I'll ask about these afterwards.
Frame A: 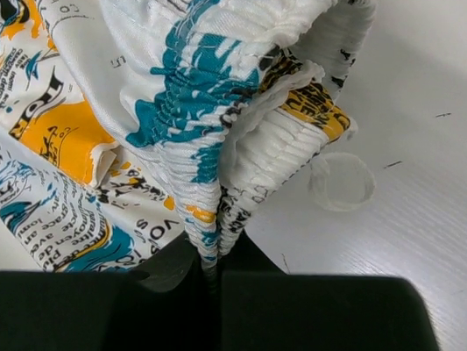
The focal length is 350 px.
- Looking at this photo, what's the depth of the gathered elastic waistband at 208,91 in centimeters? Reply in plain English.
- 8.2 centimeters.
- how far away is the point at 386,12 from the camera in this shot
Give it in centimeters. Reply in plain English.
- About 18.1 centimeters.
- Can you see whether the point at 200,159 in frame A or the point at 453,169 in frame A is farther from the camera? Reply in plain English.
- Looks like the point at 453,169 in frame A.
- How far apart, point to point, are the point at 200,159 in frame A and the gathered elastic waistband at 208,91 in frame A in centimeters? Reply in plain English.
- 1.7 centimeters or so.
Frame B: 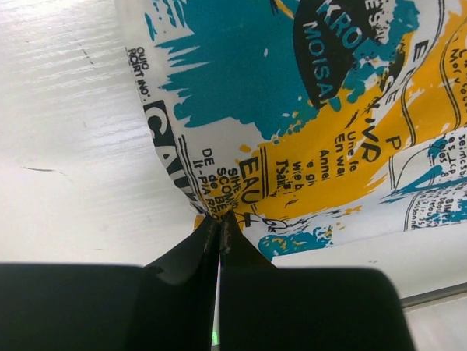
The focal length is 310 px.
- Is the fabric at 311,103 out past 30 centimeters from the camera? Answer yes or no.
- no
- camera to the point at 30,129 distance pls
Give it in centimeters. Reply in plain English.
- Its depth is about 14.8 centimeters.
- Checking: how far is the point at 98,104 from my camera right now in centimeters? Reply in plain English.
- 14.7 centimeters or so.
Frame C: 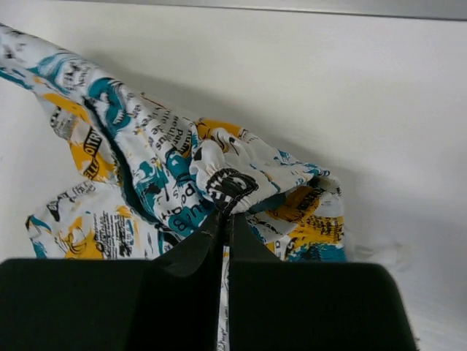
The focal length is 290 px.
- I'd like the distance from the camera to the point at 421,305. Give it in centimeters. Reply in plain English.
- Its depth is about 25.5 centimeters.
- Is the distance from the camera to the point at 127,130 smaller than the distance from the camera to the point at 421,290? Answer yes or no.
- yes
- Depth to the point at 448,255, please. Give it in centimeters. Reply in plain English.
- Depth: 25.1 centimeters.
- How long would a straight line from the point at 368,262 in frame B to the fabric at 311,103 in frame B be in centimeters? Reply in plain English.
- It comes to 19.1 centimeters.
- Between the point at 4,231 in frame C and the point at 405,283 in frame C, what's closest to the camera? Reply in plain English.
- That's the point at 405,283 in frame C.
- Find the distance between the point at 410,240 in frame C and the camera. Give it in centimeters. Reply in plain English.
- 26.2 centimeters.
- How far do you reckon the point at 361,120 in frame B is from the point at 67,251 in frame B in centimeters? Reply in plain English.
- Around 19.5 centimeters, point to point.
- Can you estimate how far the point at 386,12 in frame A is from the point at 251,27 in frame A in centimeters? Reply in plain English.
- About 13.6 centimeters.
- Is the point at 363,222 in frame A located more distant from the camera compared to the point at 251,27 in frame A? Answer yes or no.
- yes
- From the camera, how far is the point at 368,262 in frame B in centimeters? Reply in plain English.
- Roughly 26.8 centimeters.
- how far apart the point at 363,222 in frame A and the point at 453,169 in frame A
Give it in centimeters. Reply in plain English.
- Just about 5.8 centimeters.
